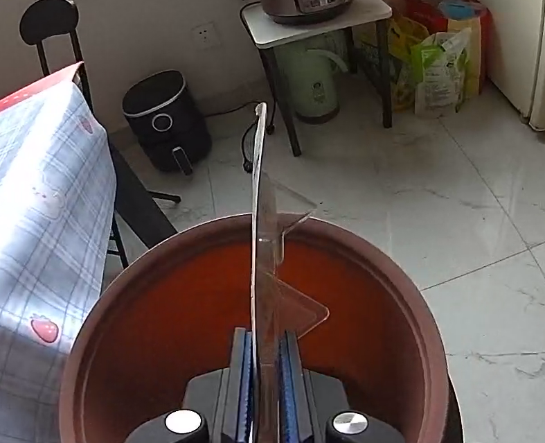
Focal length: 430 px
Comparing how far the spot at pixel column 291, row 258 and the spot at pixel column 352, row 3 are from the camera, the farther is the spot at pixel column 352, row 3.
Out of the spot at pixel column 14, row 281 and the spot at pixel column 290, row 159, closest to the camera is the spot at pixel column 14, row 281.
From where the picture was taken, the spot at pixel column 230, row 268 is about 33.8 cm away.
The z-distance from the camera to the spot at pixel column 364, row 331 is 30.4 cm.
The spot at pixel column 68, row 227 has a depth from the camera of 38.7 cm.
The distance separating the spot at pixel column 14, row 281 and the spot at pixel column 68, row 227 is roughly 9.9 cm.
